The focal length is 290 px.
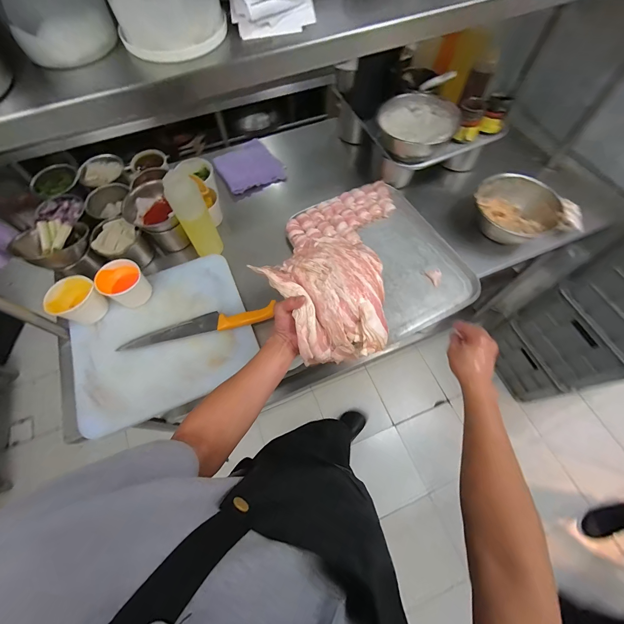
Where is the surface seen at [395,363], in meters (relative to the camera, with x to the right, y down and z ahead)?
(0.403, 0.251, 1.421)

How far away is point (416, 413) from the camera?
1.353 meters

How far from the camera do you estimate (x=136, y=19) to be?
0.317 m

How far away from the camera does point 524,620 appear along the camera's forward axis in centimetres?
26.0

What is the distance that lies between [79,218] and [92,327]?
0.298 m

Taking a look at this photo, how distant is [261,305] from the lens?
693 mm

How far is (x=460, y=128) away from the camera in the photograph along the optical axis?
29.60 inches

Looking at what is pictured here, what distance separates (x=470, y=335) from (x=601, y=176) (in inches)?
28.95

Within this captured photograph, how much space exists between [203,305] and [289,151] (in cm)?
64.2

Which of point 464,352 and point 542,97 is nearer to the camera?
point 464,352

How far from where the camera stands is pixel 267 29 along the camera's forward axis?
1.217 feet

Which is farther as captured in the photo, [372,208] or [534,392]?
[534,392]

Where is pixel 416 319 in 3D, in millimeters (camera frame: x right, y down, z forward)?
(243, 18, 687)

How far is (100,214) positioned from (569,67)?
127.6 centimetres

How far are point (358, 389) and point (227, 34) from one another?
131.4cm

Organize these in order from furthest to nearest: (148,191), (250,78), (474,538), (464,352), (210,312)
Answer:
(250,78), (148,191), (210,312), (464,352), (474,538)

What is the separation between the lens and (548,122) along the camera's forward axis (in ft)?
2.783

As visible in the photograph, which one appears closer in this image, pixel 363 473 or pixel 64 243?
pixel 64 243

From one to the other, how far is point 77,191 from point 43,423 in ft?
4.126

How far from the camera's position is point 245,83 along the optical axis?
1.637m

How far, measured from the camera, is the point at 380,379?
4.647ft

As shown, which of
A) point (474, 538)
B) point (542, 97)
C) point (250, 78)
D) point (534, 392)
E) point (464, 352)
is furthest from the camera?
point (250, 78)

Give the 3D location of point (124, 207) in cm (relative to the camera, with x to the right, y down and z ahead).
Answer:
(-45.6, -25.3, 71.5)
